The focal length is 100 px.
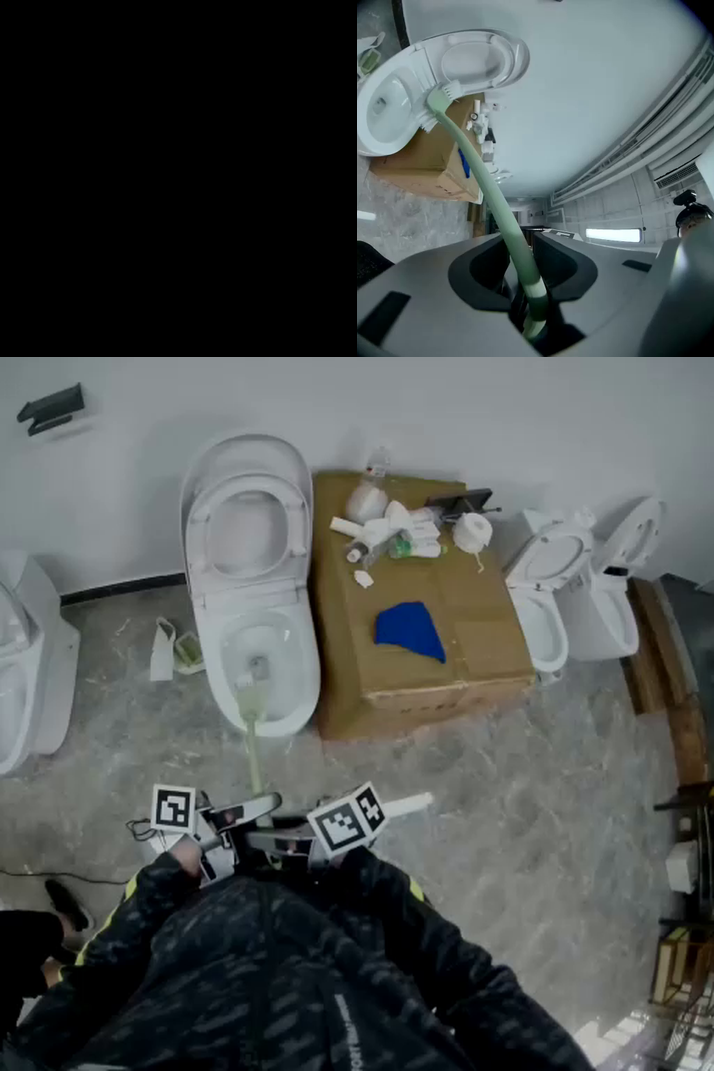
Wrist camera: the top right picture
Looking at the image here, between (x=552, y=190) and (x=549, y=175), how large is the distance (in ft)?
3.166

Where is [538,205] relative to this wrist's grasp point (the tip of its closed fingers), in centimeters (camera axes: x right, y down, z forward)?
(14.4, 104.0, 411.4)

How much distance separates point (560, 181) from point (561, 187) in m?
0.442

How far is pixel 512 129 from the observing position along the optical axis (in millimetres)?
1146

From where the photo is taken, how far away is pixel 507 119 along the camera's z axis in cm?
101.0

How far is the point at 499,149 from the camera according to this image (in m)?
1.406

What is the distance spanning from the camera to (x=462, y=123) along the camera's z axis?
1.500 feet

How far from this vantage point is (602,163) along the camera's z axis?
73.43 inches

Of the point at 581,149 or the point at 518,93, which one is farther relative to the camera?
the point at 581,149

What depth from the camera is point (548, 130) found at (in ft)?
4.034

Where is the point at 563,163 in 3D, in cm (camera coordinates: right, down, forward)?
(51.5, -28.4, 189.7)

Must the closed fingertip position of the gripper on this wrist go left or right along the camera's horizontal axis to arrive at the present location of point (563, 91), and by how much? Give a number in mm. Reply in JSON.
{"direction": "right", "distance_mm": 289}

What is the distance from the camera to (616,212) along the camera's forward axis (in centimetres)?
166.4

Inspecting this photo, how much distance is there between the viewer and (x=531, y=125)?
44.75 inches

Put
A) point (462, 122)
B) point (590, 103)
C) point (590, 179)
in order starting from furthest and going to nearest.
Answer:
point (590, 179) > point (590, 103) > point (462, 122)

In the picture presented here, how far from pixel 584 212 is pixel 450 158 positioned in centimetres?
266.3

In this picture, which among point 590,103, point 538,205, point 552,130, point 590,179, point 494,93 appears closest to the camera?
point 494,93

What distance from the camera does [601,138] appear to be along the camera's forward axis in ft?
4.617

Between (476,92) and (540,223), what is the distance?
427.6 cm

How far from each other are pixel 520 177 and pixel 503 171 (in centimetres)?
43.4

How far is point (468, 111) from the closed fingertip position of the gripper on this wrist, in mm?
742

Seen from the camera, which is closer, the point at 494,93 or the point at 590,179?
the point at 494,93

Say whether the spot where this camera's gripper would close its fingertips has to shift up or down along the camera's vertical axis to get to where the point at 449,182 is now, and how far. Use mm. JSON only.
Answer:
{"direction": "up", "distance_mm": 36}

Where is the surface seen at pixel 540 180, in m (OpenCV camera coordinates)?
(0.106, 0.041, 2.433)

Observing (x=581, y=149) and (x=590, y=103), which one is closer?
(x=590, y=103)

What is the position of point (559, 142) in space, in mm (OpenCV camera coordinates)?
(342, -501, 1435)

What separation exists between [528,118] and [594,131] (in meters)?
0.909
